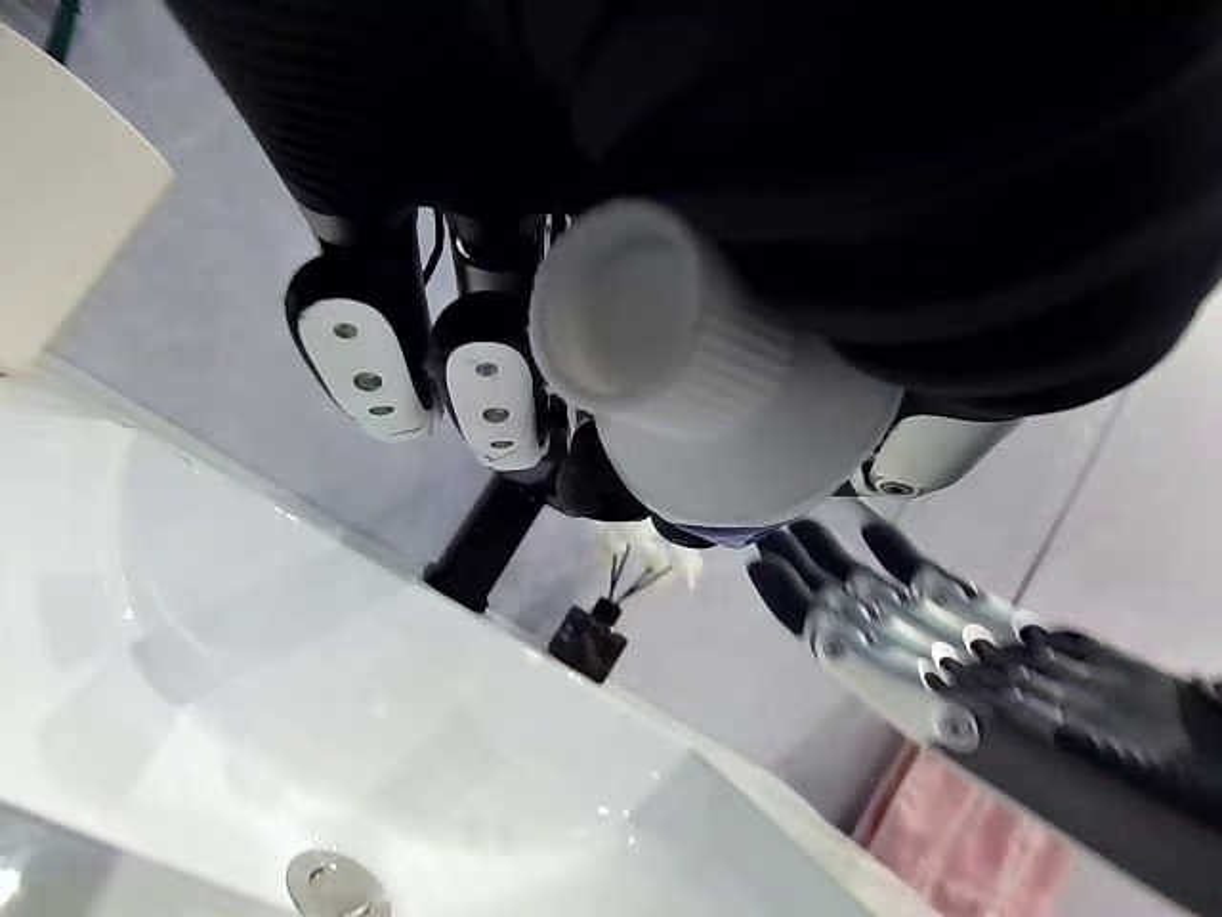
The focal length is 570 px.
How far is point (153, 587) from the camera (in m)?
0.29
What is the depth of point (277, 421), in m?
0.41
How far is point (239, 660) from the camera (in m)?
0.30
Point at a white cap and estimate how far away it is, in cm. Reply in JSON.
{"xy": [707, 365], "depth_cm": 6.2}
